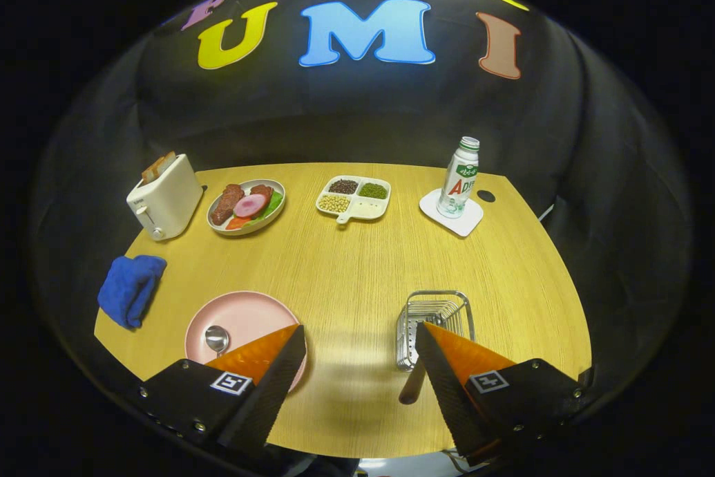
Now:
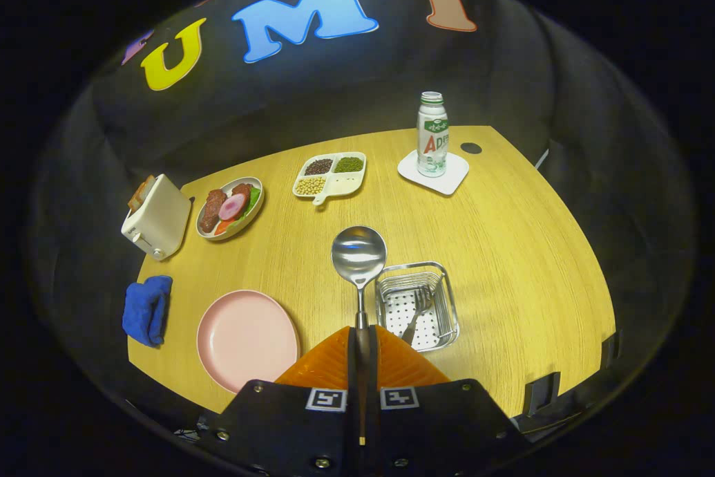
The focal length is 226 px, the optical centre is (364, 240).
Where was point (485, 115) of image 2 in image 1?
[503, 165]
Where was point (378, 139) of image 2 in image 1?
[402, 171]
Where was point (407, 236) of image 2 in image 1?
[422, 268]
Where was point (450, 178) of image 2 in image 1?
[465, 221]
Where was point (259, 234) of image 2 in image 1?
[274, 239]
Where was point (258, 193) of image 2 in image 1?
[280, 198]
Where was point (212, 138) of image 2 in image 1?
[242, 132]
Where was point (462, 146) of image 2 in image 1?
[478, 192]
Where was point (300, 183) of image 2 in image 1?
[324, 198]
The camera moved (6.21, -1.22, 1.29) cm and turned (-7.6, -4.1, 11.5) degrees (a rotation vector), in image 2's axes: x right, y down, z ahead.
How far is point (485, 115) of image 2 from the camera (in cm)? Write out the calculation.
Same point in image 1: (503, 165)
Lens distortion: too large to triangulate
Depth by eye ~ 53.0 cm
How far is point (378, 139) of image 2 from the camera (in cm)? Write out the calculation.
Same point in image 1: (402, 171)
Lens distortion: too large to triangulate
Depth by eye ~ 59.4 cm
